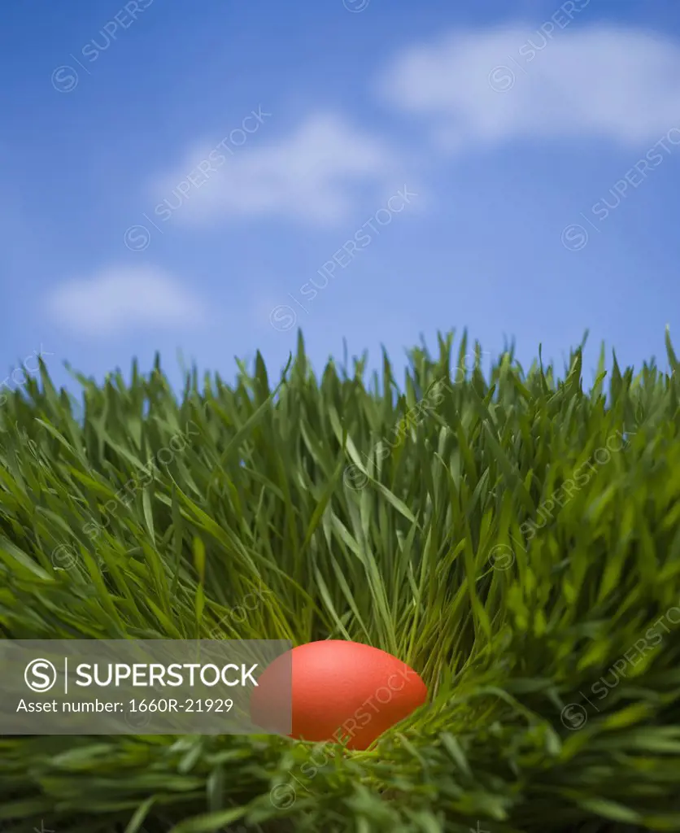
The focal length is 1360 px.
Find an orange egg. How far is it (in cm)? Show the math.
Pixel: (341, 691)
Endpoints: (252, 691), (426, 693)
Span in the image = √((426 - 252)² + (693 - 691)²) = 174 px
True span ≈ 5.5 cm
Depth = focal length × true span / span in the image = 1360 × 5.5 / 174 = 43.0 cm
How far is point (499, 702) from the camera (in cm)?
40.0
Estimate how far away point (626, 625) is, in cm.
40.0
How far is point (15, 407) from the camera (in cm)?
56.6
